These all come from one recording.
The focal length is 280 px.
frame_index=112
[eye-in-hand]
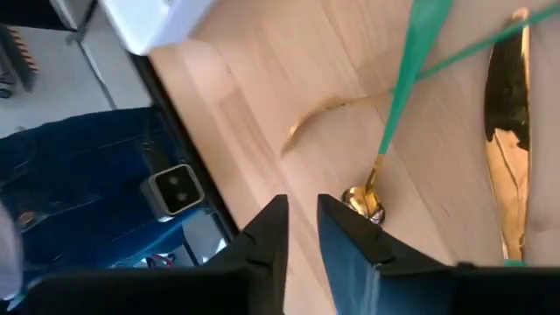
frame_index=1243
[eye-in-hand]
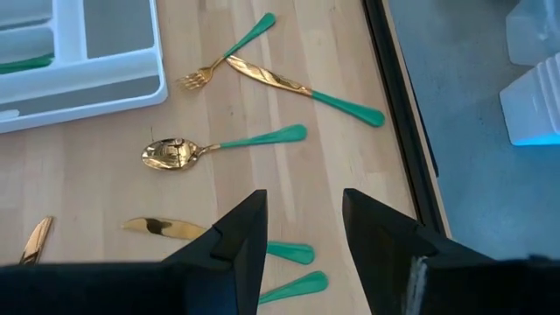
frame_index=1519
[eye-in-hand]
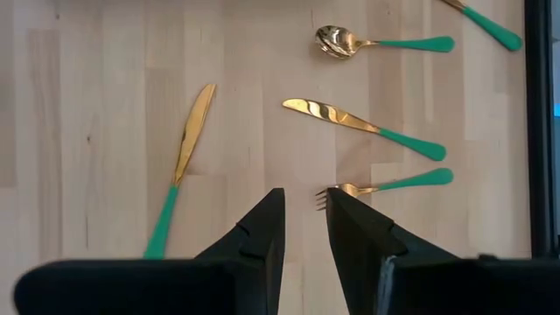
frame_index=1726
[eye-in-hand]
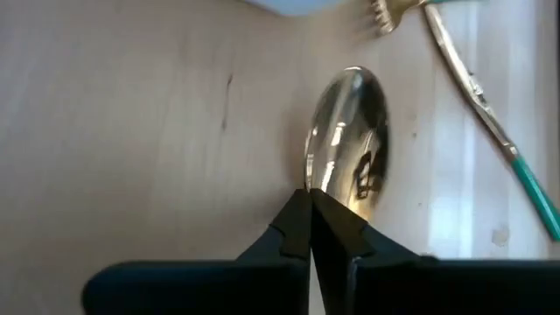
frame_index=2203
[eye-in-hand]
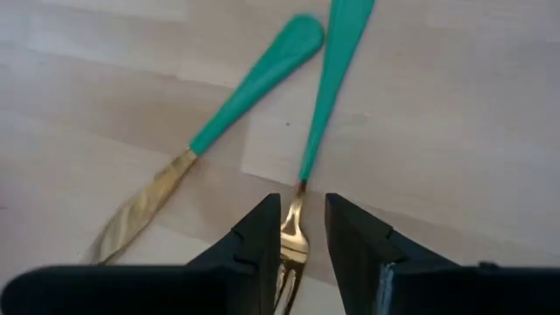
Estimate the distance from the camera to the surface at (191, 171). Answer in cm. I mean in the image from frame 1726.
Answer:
The surface at (191, 171) appears at a camera distance of 9 centimeters.
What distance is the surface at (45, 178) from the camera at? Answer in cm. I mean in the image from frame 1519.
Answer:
The z-distance from the camera to the surface at (45, 178) is 32 centimeters.
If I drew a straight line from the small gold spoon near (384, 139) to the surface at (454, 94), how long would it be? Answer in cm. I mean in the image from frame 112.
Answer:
The small gold spoon near (384, 139) and the surface at (454, 94) sit about 5 centimeters from each other.
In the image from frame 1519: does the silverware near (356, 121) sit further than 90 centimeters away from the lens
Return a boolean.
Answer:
False
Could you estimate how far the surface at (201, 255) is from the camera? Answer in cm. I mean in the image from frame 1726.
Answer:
The z-distance from the camera to the surface at (201, 255) is 9 centimeters.
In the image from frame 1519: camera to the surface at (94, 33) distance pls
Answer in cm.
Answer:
Along the camera's viewing axis, the surface at (94, 33) is 33 centimeters out.
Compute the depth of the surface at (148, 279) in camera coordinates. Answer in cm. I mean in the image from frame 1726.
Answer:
The image puts the surface at (148, 279) at a depth of 3 centimeters.
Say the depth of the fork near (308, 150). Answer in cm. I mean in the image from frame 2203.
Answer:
Measured from the camera, the fork near (308, 150) is 16 centimeters away.
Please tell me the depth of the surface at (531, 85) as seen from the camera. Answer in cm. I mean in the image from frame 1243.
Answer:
The surface at (531, 85) appears at a camera distance of 111 centimeters.
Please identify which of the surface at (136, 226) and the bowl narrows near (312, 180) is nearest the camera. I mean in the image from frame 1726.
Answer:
Measured from the camera, the closer of the surface at (136, 226) and the bowl narrows near (312, 180) is the surface at (136, 226).
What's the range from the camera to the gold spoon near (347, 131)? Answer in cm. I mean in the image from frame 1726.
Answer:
The gold spoon near (347, 131) lies at roughly 12 centimeters from the camera.
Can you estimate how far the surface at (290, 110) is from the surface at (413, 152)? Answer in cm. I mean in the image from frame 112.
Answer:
The direct distance between the surface at (413, 152) and the surface at (290, 110) works out to 9 centimeters.
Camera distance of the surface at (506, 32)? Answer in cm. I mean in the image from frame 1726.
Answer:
The distance from the camera to the surface at (506, 32) is 22 centimeters.
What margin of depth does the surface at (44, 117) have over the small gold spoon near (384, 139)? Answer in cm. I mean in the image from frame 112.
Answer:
Along the optical axis, the surface at (44, 117) is offset behind the small gold spoon near (384, 139) by 250 centimeters.
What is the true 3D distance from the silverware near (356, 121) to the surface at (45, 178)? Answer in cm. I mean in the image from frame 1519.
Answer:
The silverware near (356, 121) and the surface at (45, 178) are 38 centimeters apart.
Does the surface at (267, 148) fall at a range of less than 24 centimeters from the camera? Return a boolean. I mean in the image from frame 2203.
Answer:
True
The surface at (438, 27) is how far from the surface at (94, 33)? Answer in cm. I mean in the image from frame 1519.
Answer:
The distance from the surface at (94, 33) to the surface at (438, 27) is 44 centimeters.
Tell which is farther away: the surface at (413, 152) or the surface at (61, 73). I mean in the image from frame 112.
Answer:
Between the surface at (413, 152) and the surface at (61, 73), the object deeper in the scene is the surface at (61, 73).
